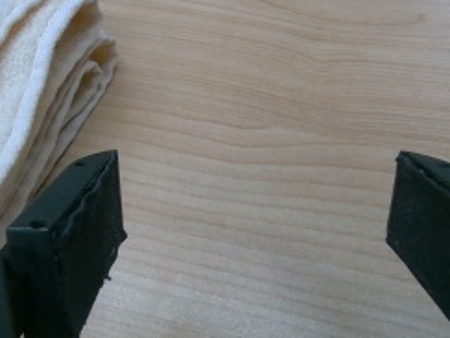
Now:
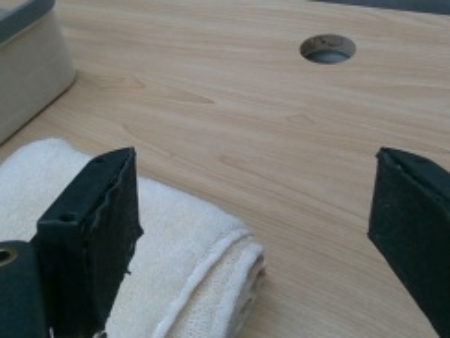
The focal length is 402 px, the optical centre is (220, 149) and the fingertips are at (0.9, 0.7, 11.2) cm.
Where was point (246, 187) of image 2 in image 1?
[105, 0]
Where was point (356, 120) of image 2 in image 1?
out of view
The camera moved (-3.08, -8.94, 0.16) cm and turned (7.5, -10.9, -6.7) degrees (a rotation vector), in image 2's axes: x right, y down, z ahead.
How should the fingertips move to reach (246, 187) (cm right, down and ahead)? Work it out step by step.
Same point in image 1: (105, 0)
Lens distortion: small
Corrected for the turn = (105, 0) rotated by (-7.5, 10.9, 6.7) degrees = (201, 54)
Parallax in y = 54 − 187 = -133 px
Pixels from centre = 54 − 149 = -95 px
Depth = (focal length × move down − pixels from centre × move ahead) ÷ parallax = (402 × (-8.94) − (-95) × 0.16) ÷ (-133) = (-3593.88 − (-15.2)) ÷ (-133) = -3578.68 ÷ (-133) = 26.9 cm
Right of the camera = (x − centre x) × depth ÷ focal length = (246 − 220) × 26.9 ÷ 402 = 1.7 cm
Down from the camera = (y − centre y) × depth ÷ focal length = (187 − 149) × 26.9 ÷ 402 = 2.5 cm
Offset = (right, down, depth) − fingertips = (1.7, 2.5, 26.9) − (0.9, 0.7, 11.2) = (0.8, 1.8, 15.7) cm
Is that point where the fingertips would close? no
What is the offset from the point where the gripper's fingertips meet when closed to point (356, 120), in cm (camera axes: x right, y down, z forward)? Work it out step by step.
Same point in image 1: out of view, so can't triangulate
Depth by eye ≈ 29.0 cm
Right of the camera = (x − centre x) × depth ÷ focal length = (356 − 220) × 29.0 ÷ 402 = 9.8 cm
Down from the camera = (y − centre y) × depth ÷ focal length = (120 − 149) × 29.0 ÷ 402 = -2.1 cm
Offset = (right, down, depth) − fingertips = (9.8, -2.1, 29.0) − (0.9, 0.7, 11.2) = (8.9, -2.8, 17.8) cm
Is that point where the fingertips would close? no
